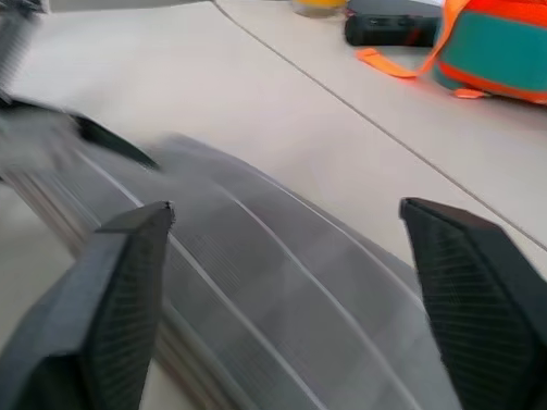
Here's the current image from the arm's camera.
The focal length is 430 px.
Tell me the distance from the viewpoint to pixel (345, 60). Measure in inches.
Estimated at 18.3 inches.
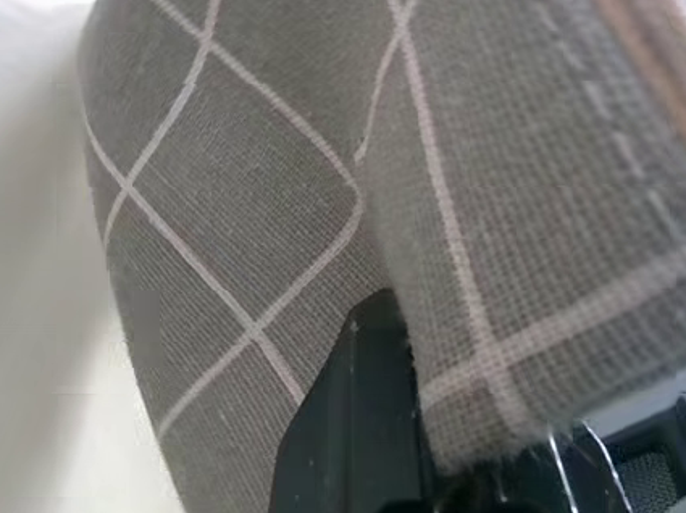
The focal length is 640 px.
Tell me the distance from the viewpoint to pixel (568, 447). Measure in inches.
Estimated at 2.5 inches.
